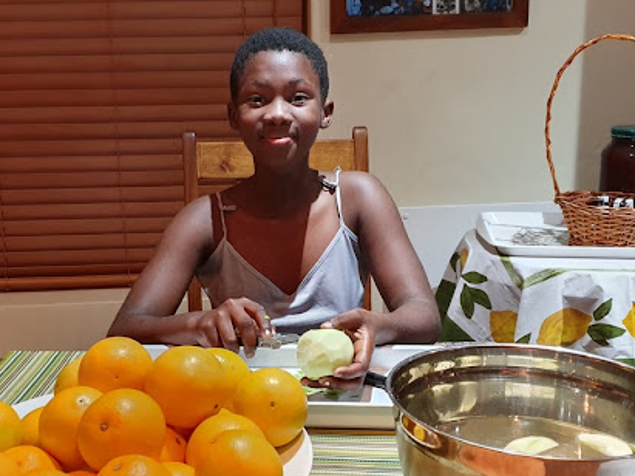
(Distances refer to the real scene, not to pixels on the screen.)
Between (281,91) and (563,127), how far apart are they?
121cm

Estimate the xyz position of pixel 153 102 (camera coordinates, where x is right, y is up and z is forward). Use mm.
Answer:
(-464, 382, 2165)

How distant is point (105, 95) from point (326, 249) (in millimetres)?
1016

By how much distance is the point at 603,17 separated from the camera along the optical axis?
218 cm

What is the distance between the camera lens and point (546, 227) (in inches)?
71.3

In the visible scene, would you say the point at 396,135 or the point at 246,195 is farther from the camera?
the point at 396,135

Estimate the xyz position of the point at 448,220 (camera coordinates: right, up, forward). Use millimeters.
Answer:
(380, 51, 2262)

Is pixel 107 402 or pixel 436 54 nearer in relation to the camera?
pixel 107 402

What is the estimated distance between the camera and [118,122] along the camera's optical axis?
217 centimetres

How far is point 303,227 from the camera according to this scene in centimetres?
148

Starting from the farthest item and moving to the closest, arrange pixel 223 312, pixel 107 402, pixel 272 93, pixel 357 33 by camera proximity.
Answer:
pixel 357 33 → pixel 272 93 → pixel 223 312 → pixel 107 402

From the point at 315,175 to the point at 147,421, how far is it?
93cm

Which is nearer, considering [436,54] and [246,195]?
[246,195]

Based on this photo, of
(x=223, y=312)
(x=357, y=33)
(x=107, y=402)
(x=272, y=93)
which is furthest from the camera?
(x=357, y=33)

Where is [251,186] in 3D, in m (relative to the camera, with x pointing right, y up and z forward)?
(-0.13, 0.10, 1.49)

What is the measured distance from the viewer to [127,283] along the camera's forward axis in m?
2.24

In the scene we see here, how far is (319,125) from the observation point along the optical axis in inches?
53.5

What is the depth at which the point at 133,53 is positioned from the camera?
83.9 inches

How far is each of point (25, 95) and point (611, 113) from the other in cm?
165

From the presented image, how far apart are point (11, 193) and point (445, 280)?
4.09 feet

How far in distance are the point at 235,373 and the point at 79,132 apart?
1.59m

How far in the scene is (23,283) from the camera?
2219mm

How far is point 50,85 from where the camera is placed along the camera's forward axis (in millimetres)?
2132
